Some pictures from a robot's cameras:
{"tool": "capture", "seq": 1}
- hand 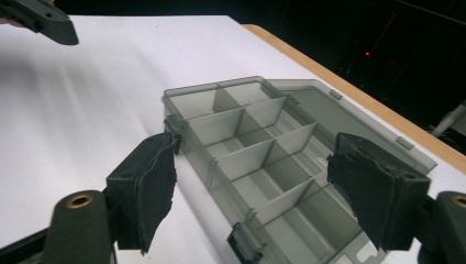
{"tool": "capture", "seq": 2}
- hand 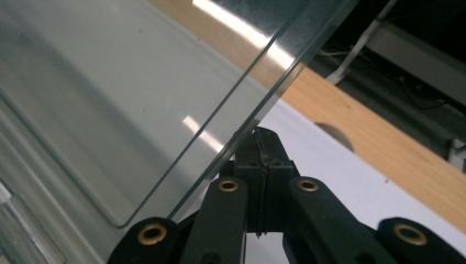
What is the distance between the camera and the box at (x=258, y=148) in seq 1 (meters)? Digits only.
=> 0.211
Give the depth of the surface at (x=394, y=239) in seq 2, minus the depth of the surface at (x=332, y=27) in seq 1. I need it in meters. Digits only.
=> -1.278
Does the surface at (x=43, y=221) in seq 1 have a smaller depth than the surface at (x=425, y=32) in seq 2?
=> yes
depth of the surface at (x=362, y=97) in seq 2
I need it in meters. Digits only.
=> 1.416
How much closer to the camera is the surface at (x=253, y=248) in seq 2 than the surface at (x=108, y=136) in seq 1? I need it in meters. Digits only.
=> 0.105
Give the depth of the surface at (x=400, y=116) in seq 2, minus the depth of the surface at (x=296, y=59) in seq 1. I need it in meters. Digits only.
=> 0.872
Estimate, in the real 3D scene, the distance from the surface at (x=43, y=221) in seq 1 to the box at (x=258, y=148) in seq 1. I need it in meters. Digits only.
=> 0.168
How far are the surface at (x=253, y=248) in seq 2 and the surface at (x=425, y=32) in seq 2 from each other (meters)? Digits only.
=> 1.614
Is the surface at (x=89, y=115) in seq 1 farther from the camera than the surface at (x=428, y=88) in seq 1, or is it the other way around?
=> surface at (x=428, y=88) in seq 1
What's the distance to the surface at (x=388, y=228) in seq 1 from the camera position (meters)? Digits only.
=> 0.070
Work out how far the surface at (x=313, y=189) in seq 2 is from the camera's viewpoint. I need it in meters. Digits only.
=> 0.068
